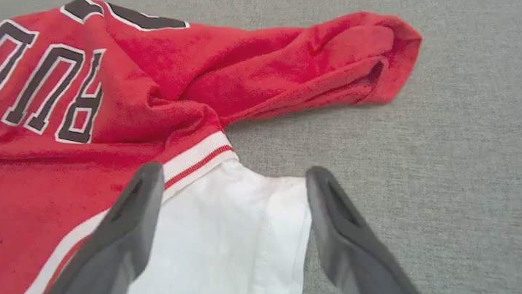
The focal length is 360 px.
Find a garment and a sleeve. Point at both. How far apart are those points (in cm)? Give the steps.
Garment: pixel (11, 125), depth ≈ 21.8 cm
Sleeve: pixel (261, 74), depth ≈ 20.7 cm
Offset across the image ≈ 15.3 cm
Depth offset = 21.8 - 20.7 = 1.1 cm
Distance = √(offset across the image² + depth offset²) = √(15.3² + 1.1²) = 15.3 cm
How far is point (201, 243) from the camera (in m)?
0.17
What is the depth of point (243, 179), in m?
0.18
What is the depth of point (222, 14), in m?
0.29
